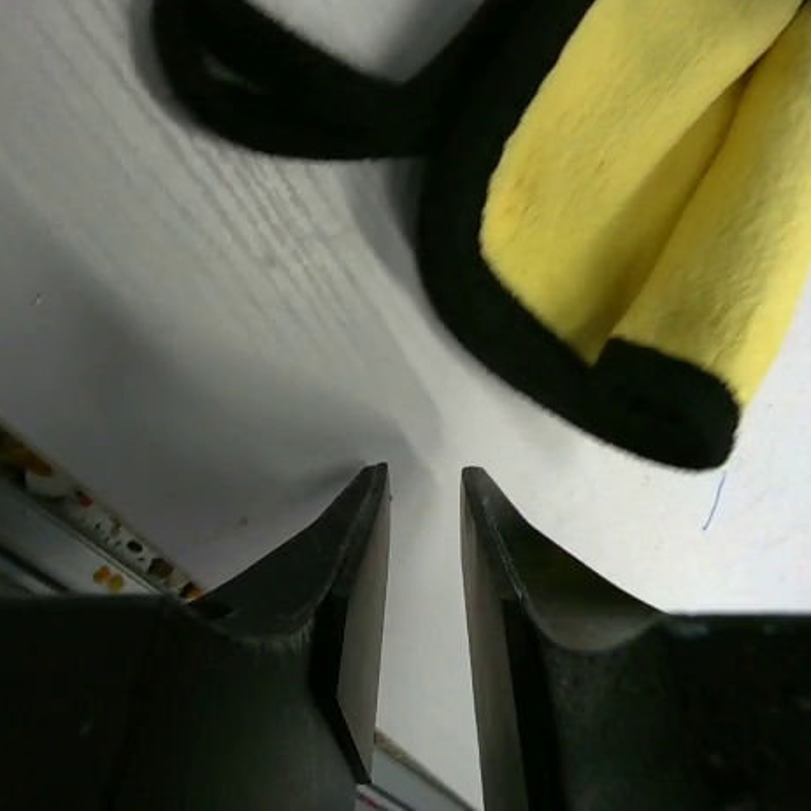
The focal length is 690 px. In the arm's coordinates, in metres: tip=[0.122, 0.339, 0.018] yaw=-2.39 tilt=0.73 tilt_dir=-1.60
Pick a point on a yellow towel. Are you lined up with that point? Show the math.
Yellow towel: at (664, 183)
Going straight down, the gripper lands at: (394, 460)
Gap right in the image ≈ 0.057 m
Gap up in the image ≈ 0.061 m
Image right, in the arm's axes = (cos(yaw), sin(yaw)) = (cos(-2.39), sin(-2.39)) = (-0.731, -0.683)
Image up, in the arm's axes = (-sin(yaw), cos(yaw)) = (0.683, -0.731)
Move = gap right * image right + gap up * image up = 0.057 * (-0.731, -0.683) + 0.061 * (0.683, -0.731) = (0.000, -0.084) m
Target = tip + move = (0.122, 0.339) + (0.000, -0.084) = (0.122, 0.255) m
Distance to move = sqrt(0.000^2 + (-0.084)^2) = 0.084 m
Lined up (within 0.02 m)? 0.084 >= 0.02, so no
